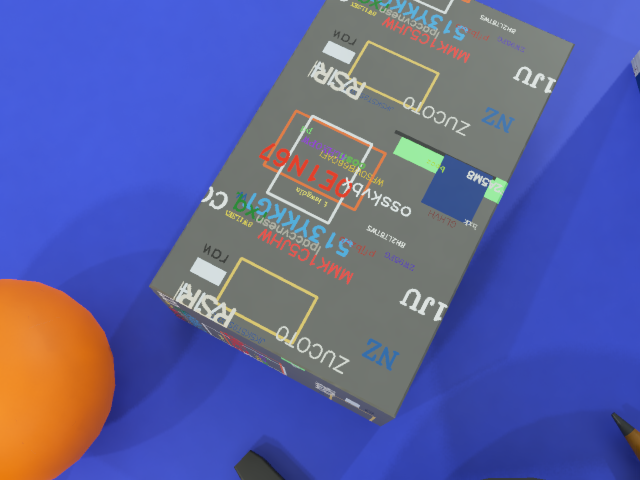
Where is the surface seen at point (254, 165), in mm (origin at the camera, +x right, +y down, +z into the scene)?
(-26, -29, 280)

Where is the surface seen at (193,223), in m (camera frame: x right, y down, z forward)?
(-0.049, -0.006, 0.272)

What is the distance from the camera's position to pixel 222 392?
1.023 feet

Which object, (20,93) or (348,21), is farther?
(20,93)

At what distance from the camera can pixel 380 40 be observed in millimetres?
297

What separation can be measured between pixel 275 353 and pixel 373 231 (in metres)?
0.059

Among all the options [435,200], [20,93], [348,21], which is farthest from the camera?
[20,93]

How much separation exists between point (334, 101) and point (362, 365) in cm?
10.7

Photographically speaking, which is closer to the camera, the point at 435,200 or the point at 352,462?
the point at 435,200

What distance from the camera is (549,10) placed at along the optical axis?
14.64 inches

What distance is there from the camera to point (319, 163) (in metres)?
0.280

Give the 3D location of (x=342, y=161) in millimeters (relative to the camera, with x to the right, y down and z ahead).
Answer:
(9, -31, 280)

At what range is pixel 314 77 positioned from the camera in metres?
0.292

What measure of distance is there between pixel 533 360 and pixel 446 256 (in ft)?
0.270

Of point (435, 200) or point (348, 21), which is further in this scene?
point (348, 21)

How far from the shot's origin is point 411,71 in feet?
0.961

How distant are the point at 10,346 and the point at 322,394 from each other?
0.129 m

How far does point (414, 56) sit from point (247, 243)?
105 mm

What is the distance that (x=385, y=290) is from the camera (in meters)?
0.265

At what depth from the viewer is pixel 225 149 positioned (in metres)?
0.347

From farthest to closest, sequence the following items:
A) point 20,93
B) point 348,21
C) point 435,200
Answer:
point 20,93 > point 348,21 > point 435,200

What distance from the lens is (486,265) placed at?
0.330 meters
